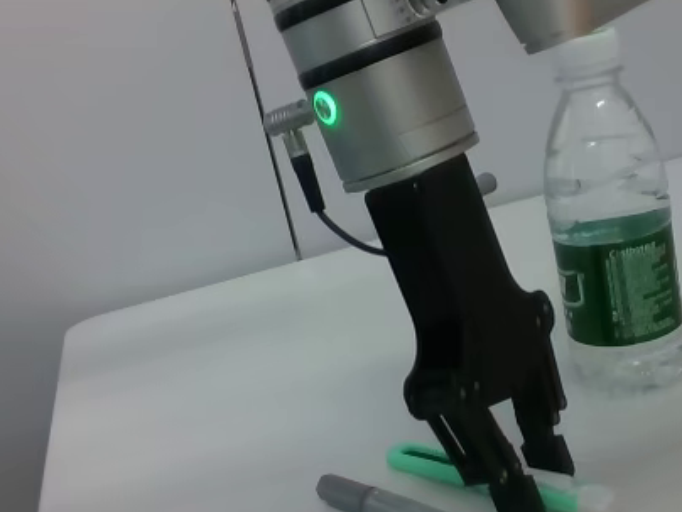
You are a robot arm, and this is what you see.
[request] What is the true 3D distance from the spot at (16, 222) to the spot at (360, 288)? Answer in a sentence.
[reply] In the real scene, the spot at (16, 222) and the spot at (360, 288) are separated by 0.282m, point to point.
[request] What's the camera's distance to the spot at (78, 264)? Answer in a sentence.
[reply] Seen from the camera, the spot at (78, 264) lies at a depth of 0.854m.
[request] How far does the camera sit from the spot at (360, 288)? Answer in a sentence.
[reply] Looking through the camera, the spot at (360, 288) is about 0.771m away.
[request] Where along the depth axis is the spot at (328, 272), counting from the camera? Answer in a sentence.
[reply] The range from the camera to the spot at (328, 272) is 0.828m.
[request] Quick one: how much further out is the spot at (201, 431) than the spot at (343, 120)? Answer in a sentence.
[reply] The spot at (201, 431) sits deeper in the scene than the spot at (343, 120), by 0.218m.
